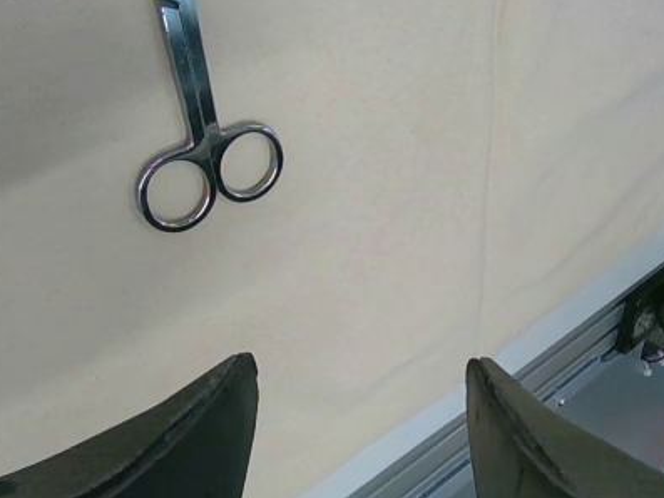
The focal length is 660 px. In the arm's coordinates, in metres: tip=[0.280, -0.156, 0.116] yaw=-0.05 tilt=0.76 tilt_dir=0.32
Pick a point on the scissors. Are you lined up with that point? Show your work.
Scissors: at (206, 147)
Spot straight below the gripper: (165, 205)
Error right in the image ≈ 0.016 m
Error up in the image ≈ 0.016 m
Image right, in the arm's axes = (cos(yaw), sin(yaw)) = (cos(-0.05), sin(-0.05)) = (0.999, -0.050)
Image up, in the arm's axes = (-sin(yaw), cos(yaw)) = (0.050, 0.999)
Move = error right × image right + error up × image up = 0.016 × (0.999, -0.050) + 0.016 × (0.050, 0.999) = (0.017, 0.015) m
New position = tip + move = (0.280, -0.156) + (0.017, 0.015) = (0.297, -0.141) m
Distance to move = √(0.017² + 0.015²) = 0.023 m
Lined up (within 0.02 m)? 0.023 ≥ 0.02, so no
